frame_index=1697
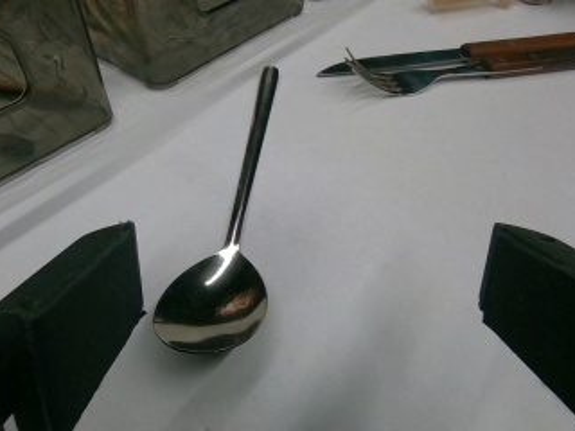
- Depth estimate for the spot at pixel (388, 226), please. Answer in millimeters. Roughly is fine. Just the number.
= 173
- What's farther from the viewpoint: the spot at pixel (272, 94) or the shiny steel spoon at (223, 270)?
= spot at pixel (272, 94)
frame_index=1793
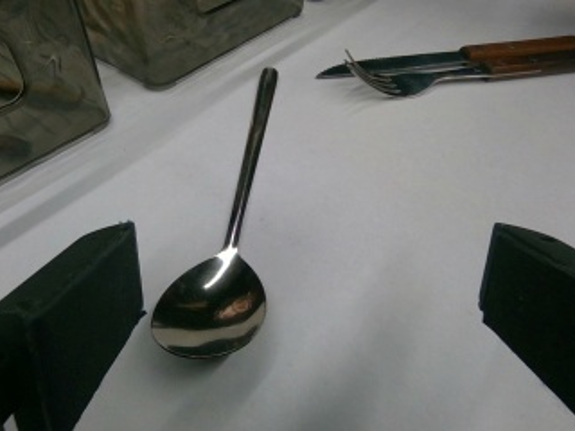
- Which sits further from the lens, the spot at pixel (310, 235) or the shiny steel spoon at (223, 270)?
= spot at pixel (310, 235)
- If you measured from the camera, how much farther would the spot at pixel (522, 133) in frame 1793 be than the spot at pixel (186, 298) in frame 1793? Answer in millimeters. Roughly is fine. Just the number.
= 103
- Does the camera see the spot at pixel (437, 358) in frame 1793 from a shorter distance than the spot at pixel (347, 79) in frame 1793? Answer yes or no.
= Yes
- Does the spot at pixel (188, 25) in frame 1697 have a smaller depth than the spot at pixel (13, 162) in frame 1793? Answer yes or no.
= No
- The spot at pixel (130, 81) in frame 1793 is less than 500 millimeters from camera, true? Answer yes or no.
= Yes
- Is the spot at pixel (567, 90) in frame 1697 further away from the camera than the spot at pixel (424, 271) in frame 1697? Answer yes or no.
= Yes
